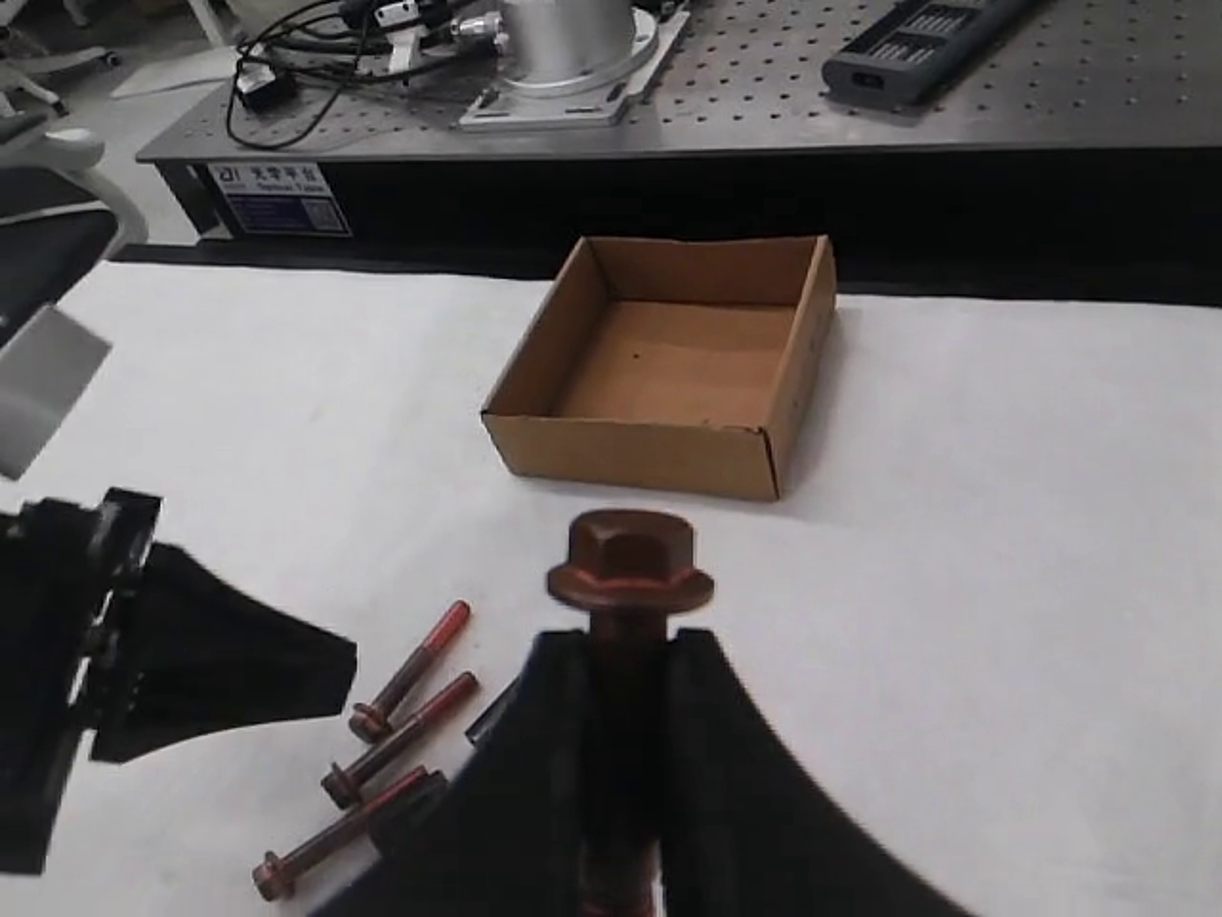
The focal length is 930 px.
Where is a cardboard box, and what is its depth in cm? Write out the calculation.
Pixel: (659, 365)
Edges: (522, 340), (820, 372)
Size in pixels = sqrt((820 - 522)^2 + (372 - 340)^2) = 300 px
True size ≈ 15.6 cm
Distance = focal length * true size / size in pixels = 930 * 15.6 / 300 = 48.4 cm
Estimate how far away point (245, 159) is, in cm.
72.3
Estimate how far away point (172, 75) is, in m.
2.916
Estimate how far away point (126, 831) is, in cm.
39.8
